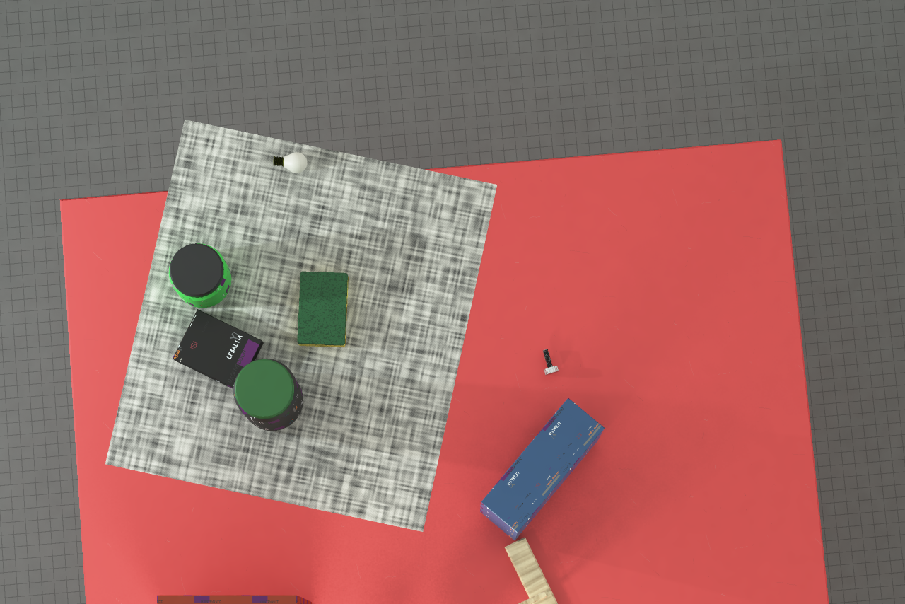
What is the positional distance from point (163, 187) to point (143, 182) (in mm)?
35

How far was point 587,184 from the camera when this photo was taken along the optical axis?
3.563 meters

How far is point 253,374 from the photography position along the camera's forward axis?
3.378m

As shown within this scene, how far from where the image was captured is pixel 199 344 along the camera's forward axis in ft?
11.511

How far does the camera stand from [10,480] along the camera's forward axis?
431.3cm

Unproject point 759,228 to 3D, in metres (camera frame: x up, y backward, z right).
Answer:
(0.098, -3.554, 0.410)

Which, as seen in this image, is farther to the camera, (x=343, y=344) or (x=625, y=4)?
(x=625, y=4)

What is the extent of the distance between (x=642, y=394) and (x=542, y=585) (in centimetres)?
28.6

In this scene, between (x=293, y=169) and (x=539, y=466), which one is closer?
(x=539, y=466)

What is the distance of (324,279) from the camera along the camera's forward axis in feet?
11.550

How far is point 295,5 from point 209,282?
3.530ft

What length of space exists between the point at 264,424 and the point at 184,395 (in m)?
0.154

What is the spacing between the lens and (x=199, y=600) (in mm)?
3188

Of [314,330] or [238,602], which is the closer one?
[238,602]

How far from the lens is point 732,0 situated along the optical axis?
4416 mm

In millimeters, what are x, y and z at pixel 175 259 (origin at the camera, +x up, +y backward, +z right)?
(55, -3456, -359)

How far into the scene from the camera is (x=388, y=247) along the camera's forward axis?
11.656 ft

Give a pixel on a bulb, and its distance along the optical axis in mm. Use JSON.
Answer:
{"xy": [292, 162], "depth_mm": 3542}
